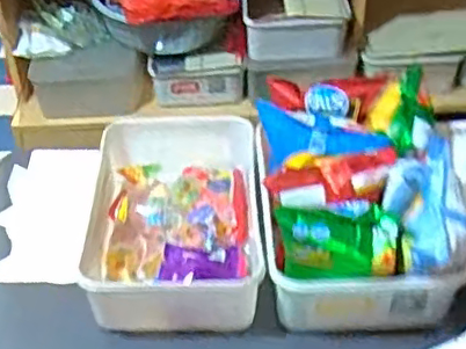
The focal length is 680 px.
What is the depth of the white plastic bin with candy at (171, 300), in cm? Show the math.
Edge pixels: (171, 116), (171, 332)
True size ~ 29.0 cm
Size in pixels = 332 - 116 = 216 px
Depth = focal length * true size / size in pixels = 680 * 29.0 / 216 = 91.3 cm
